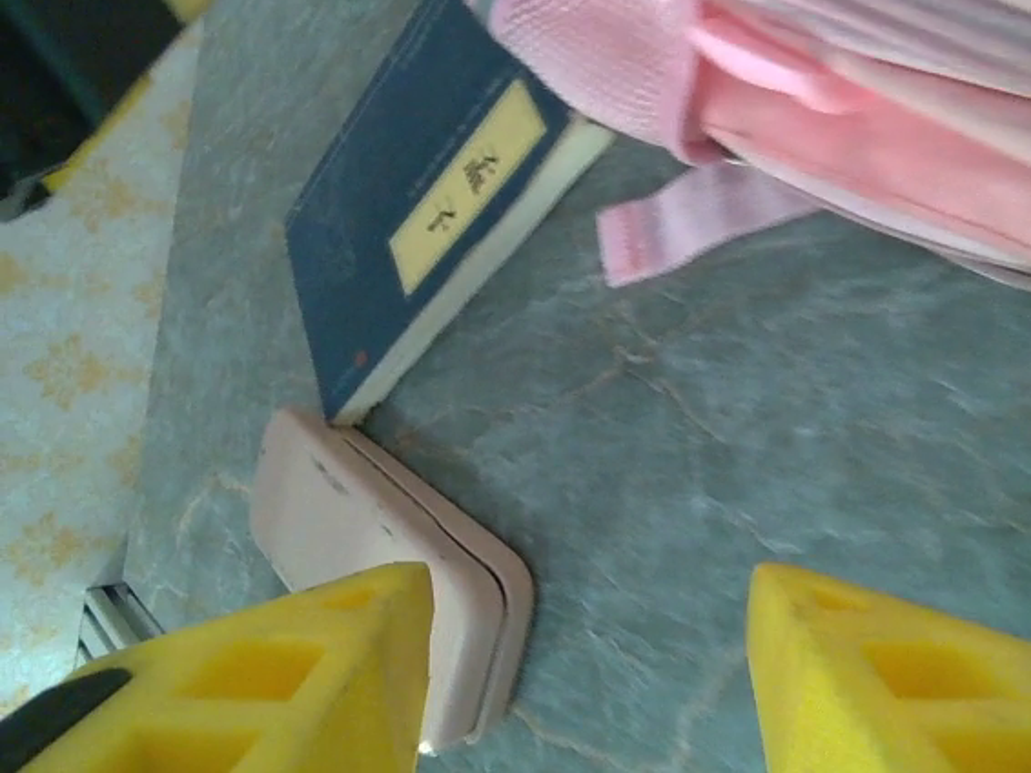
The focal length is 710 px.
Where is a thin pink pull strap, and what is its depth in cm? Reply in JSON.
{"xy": [718, 203], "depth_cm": 20.9}
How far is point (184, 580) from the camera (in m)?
0.453
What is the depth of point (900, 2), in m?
0.133
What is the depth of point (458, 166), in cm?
27.7
